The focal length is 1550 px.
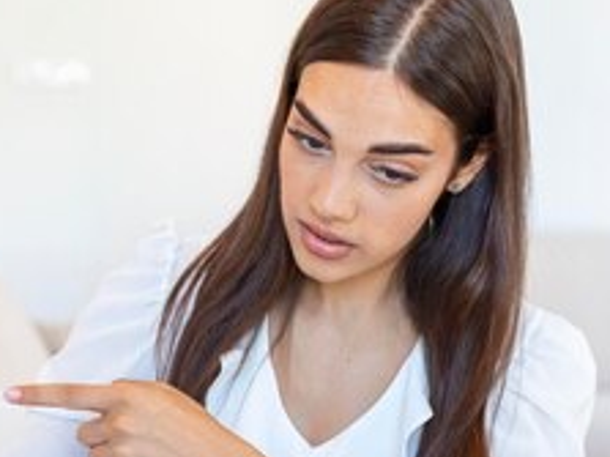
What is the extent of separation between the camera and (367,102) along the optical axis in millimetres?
1237

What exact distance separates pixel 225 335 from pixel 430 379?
19 cm

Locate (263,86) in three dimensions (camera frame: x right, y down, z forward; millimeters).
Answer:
(-111, -378, 4165)

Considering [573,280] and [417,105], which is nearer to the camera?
[417,105]

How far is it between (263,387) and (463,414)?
0.19m

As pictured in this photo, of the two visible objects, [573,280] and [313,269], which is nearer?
[313,269]

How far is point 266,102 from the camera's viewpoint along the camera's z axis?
4147mm

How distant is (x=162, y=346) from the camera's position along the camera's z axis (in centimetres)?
140

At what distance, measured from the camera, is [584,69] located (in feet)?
14.0

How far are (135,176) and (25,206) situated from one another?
30cm

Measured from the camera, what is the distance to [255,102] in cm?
416

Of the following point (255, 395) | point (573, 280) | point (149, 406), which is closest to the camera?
point (149, 406)

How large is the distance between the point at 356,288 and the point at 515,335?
0.52 feet

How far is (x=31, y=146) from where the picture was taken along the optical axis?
161 inches

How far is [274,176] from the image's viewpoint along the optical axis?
136 cm

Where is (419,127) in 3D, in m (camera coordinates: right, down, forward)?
(0.09, -0.08, 1.25)

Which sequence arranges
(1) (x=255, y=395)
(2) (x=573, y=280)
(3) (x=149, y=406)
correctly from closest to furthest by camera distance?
1. (3) (x=149, y=406)
2. (1) (x=255, y=395)
3. (2) (x=573, y=280)

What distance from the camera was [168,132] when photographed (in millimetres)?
4120

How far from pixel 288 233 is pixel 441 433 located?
0.70ft

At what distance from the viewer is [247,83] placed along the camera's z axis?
13.6 ft

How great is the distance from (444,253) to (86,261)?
281cm

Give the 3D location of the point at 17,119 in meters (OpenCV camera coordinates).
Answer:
(-0.76, -0.29, 4.07)
